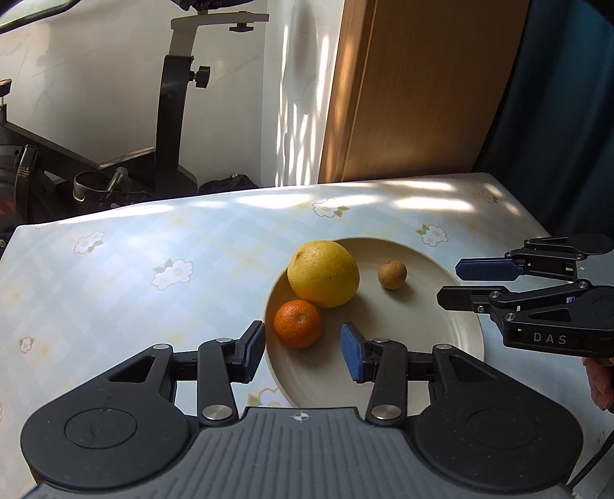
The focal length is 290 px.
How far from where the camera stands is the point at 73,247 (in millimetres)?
275

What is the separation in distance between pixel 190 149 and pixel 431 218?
2.795ft

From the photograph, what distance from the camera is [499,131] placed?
16.91 inches

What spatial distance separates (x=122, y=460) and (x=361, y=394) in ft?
0.649

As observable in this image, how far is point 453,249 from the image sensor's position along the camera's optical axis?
32.6 cm

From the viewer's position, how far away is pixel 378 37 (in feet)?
0.864

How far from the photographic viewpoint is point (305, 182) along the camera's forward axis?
1.954 ft

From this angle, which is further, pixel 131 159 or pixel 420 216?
pixel 131 159

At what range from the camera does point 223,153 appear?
37.88 inches

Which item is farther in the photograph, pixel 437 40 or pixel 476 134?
pixel 476 134

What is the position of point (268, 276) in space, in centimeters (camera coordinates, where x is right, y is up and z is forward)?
(-3.4, -1.6, 27.7)

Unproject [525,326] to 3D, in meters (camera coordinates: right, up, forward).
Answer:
(0.118, -0.035, 0.116)

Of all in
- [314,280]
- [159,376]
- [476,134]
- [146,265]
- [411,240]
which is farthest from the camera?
[476,134]

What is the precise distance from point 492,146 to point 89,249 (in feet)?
2.311

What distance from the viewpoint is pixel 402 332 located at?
243 mm

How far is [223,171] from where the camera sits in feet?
3.334

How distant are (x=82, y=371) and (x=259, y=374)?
0.165m

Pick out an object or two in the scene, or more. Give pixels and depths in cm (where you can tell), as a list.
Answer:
- small orange (298, 323): 21.0 cm
- beige plate (433, 338)
- large yellow citrus (323, 273): 22.0 cm
- small brown fruit (392, 273): 25.9 cm
- flower-patterned table (161, 245): 29.0 cm
